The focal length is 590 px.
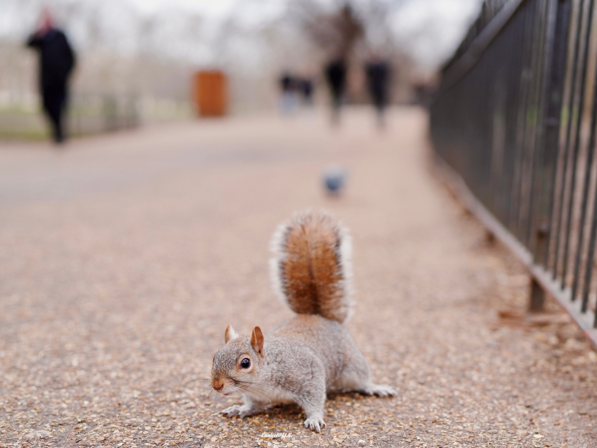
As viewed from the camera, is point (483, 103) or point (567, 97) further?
point (483, 103)

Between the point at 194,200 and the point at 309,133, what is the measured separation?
9936 mm

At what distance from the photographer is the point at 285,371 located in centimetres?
227

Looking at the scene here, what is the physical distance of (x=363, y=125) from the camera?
19.4 meters

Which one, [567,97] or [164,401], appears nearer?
[164,401]

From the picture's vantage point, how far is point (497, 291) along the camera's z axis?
409cm

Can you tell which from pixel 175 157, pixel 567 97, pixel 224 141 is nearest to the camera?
pixel 567 97

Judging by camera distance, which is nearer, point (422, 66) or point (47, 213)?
point (47, 213)

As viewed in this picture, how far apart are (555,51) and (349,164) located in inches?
302

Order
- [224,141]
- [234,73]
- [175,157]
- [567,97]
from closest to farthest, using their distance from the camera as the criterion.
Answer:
[567,97] < [175,157] < [224,141] < [234,73]

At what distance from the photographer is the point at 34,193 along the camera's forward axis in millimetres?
7347

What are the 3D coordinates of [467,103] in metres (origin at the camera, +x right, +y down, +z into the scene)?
(1.89, -1.35, 6.64)

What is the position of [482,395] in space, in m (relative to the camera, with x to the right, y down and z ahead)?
(0.80, 0.75, 2.59)

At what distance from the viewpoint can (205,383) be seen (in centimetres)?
265

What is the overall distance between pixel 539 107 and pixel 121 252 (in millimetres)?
3353

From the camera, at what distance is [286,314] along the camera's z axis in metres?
3.63

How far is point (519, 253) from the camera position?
12.5 ft

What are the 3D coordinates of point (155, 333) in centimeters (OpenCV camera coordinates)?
(-78, 60, 324)

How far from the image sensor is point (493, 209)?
4979 mm

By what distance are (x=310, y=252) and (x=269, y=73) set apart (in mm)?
34702

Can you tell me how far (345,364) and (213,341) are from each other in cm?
95

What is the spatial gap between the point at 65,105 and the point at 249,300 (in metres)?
9.51

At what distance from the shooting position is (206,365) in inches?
112
